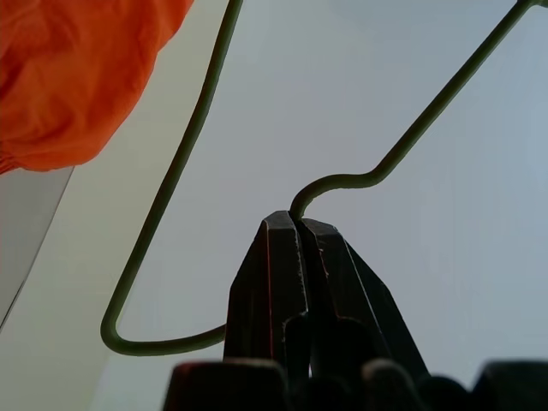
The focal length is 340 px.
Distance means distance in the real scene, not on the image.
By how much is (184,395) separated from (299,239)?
0.139 feet

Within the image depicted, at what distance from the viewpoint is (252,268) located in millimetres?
71

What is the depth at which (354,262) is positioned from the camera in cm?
7.2

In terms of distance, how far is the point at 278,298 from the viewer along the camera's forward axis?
6.2 cm

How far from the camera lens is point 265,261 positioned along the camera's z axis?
0.070 meters

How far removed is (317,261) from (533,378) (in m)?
0.039

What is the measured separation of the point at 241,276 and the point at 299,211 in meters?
0.036

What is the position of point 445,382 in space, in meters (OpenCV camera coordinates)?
(0.029, 0.029, 0.054)

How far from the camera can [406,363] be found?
5.8 cm

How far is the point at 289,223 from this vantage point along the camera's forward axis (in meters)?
0.084

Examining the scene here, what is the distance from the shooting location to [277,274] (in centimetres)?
6.6

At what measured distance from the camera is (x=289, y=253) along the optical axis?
0.234ft

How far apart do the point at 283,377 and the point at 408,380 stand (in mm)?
20

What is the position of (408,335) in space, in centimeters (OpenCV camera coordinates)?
(2.6, 2.4, 6.2)

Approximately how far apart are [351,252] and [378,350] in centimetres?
2.3

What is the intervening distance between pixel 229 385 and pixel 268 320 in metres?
0.014

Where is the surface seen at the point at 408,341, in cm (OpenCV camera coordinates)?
(2.5, 2.5, 6.1)

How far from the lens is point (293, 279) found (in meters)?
0.065
